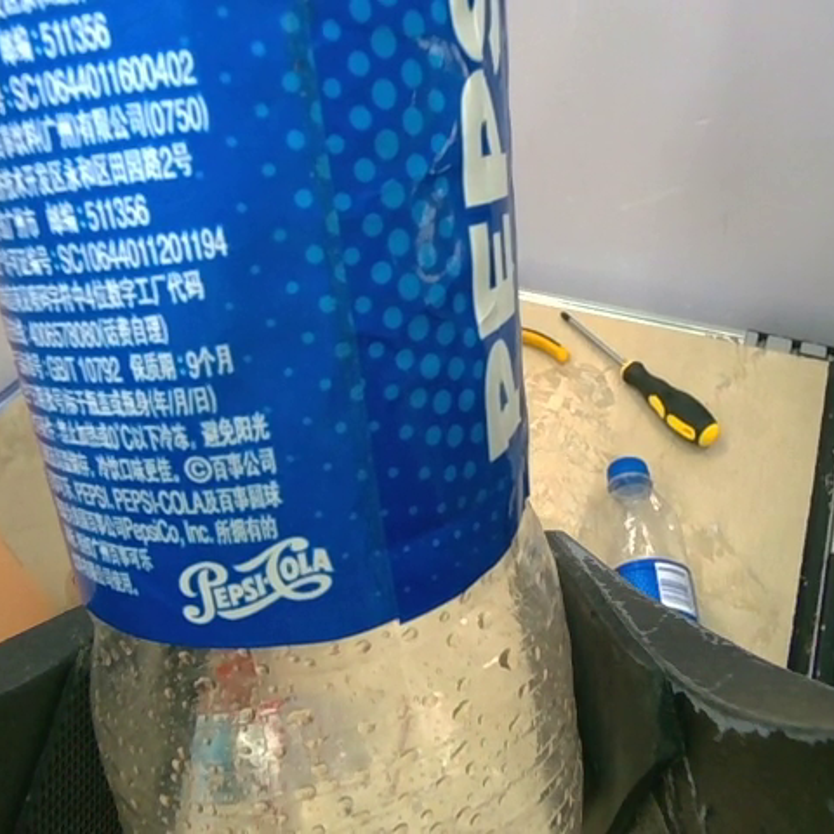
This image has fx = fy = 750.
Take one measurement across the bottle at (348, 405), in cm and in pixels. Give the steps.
Actual size ≈ 5.2 cm
Opposite edges: (38, 438), (520, 388)
Apparent size = √((520 - 38)² + (438 - 388)²) = 485 px
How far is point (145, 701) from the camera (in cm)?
8.5
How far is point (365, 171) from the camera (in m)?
0.065
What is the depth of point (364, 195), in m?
0.066
